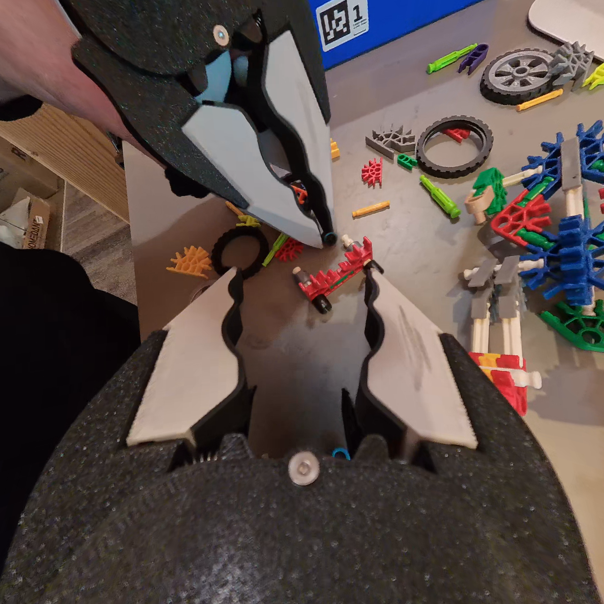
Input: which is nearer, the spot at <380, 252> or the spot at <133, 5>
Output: spot at <133, 5>
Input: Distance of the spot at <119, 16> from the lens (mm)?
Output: 80
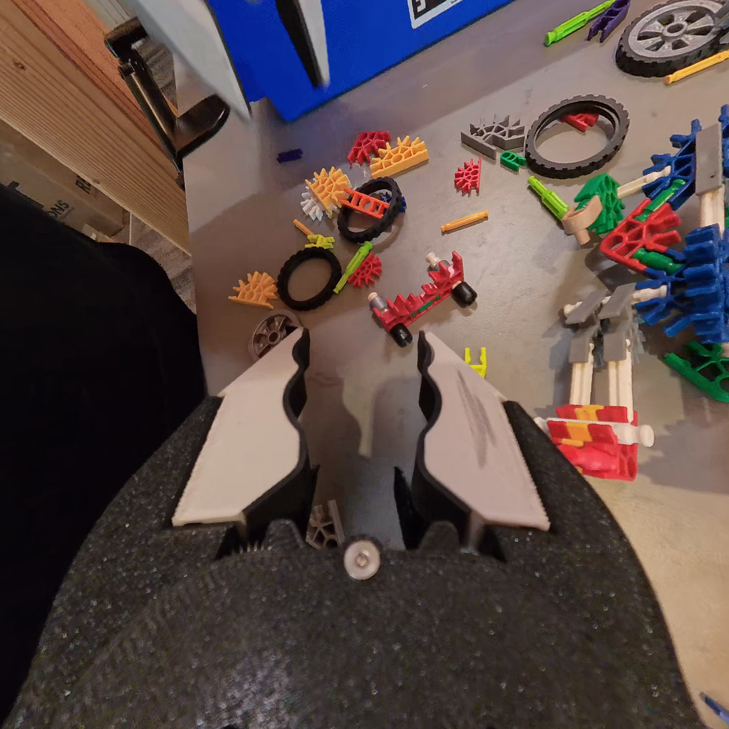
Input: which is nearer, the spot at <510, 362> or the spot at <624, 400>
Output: spot at <624, 400>
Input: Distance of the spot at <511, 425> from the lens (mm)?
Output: 84
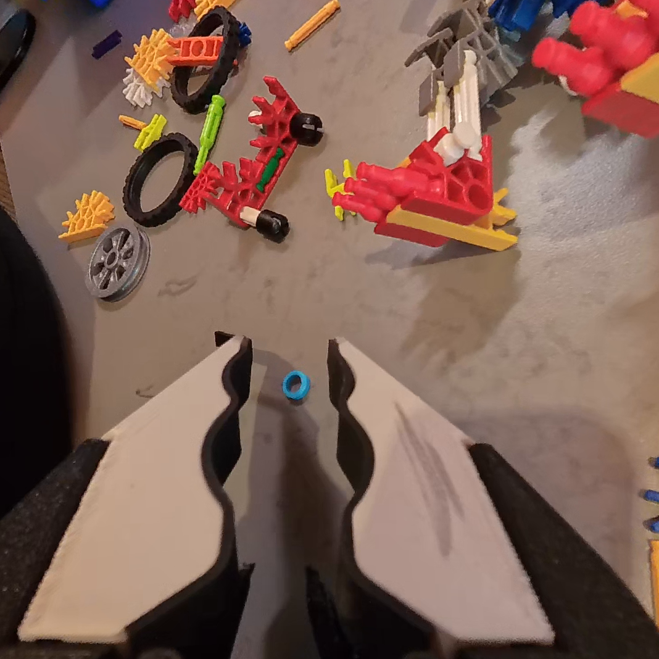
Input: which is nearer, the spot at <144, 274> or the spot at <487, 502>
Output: spot at <487, 502>
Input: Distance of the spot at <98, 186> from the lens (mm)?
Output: 273
